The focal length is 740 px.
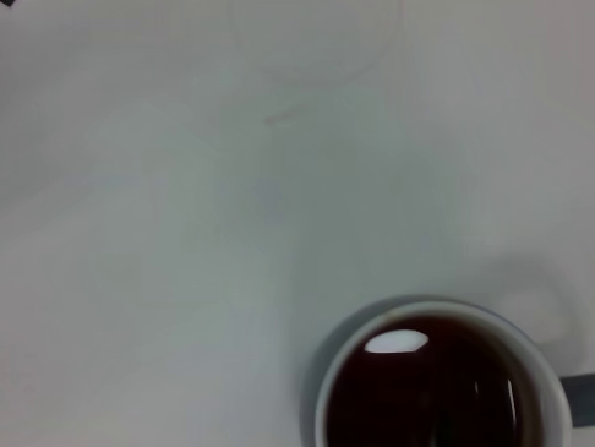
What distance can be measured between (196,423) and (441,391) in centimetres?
10.5

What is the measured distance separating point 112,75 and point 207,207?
0.079 m

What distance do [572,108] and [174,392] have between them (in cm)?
21.8

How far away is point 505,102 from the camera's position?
0.340 metres

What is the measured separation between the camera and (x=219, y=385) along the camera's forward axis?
320mm

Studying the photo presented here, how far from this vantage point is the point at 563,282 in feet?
1.058

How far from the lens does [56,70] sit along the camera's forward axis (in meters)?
0.353

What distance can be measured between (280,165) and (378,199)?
0.155 ft

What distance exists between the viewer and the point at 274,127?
34.2cm

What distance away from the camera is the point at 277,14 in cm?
35.3

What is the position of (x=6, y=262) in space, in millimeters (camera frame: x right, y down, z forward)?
(-130, 18, 335)

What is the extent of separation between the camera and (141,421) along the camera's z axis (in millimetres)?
319

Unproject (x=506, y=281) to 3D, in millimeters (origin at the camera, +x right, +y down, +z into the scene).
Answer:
(91, 25, 324)

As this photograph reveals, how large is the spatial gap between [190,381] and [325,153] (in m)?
0.118

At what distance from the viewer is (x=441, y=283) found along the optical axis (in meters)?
0.325

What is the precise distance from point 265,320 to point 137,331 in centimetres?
5.6

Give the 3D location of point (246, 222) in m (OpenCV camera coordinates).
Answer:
(-0.023, -0.001, 0.334)

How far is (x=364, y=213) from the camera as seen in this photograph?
1.091 feet
